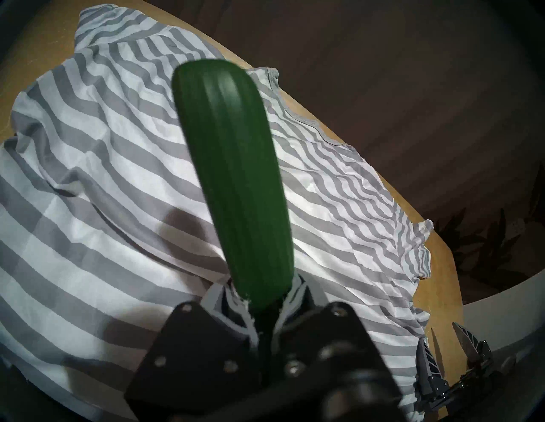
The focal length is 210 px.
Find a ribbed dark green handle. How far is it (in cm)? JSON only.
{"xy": [218, 101], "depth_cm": 5.9}
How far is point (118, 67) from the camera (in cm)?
18.5
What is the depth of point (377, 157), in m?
1.044
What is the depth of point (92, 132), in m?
0.139
